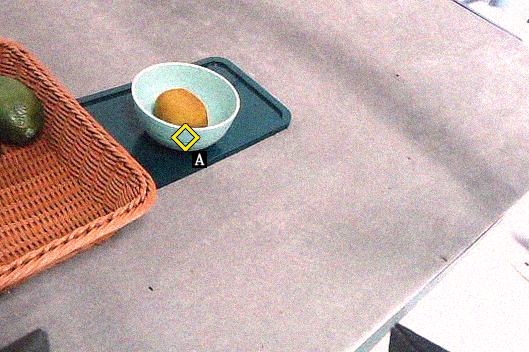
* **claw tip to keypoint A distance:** 40.3 centimeters.
